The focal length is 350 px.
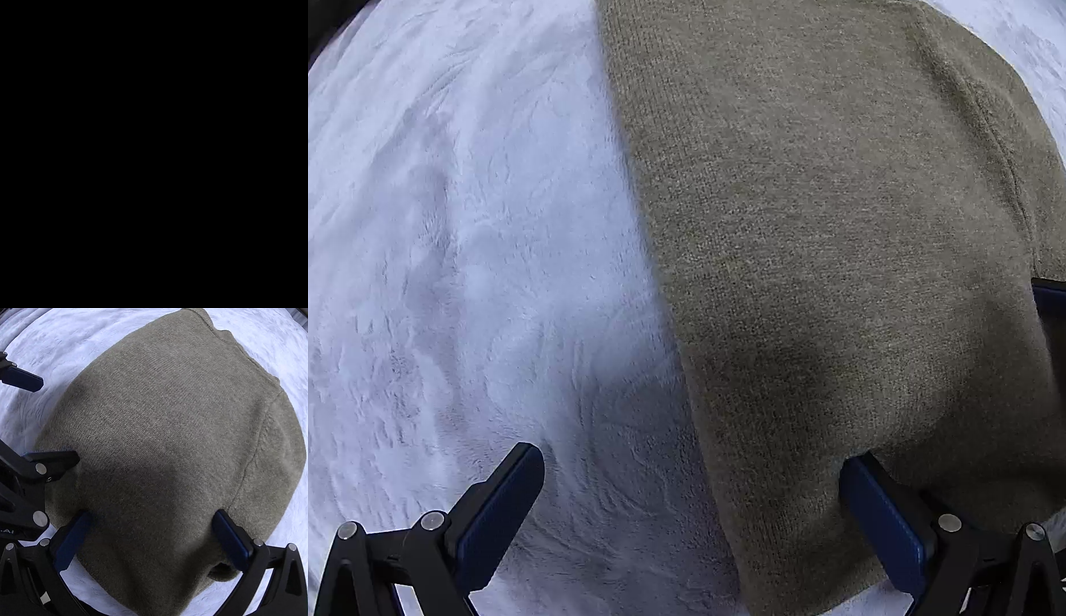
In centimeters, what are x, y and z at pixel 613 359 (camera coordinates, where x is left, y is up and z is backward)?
(2.1, -1.4, -9.6)

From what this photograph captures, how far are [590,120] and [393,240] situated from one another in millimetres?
93

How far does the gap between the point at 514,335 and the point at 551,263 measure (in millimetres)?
25

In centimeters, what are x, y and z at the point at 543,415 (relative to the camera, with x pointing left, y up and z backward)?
(4.4, -3.2, -9.7)

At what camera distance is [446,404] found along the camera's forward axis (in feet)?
0.32

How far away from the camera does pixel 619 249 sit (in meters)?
0.10

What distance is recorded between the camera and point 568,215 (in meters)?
0.10

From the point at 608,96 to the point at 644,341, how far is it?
83mm

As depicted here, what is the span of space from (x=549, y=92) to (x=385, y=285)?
98 mm

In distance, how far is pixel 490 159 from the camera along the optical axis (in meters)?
0.10

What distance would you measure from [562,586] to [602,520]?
0.04 m

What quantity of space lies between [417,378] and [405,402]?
0.037 feet

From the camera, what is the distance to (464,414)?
9.6 cm

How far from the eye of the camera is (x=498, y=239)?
0.334ft

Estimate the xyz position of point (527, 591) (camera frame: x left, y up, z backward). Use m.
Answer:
(0.061, -0.105, -0.090)

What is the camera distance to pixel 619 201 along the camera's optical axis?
99 millimetres

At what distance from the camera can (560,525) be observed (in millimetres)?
94

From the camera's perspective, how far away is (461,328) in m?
0.10
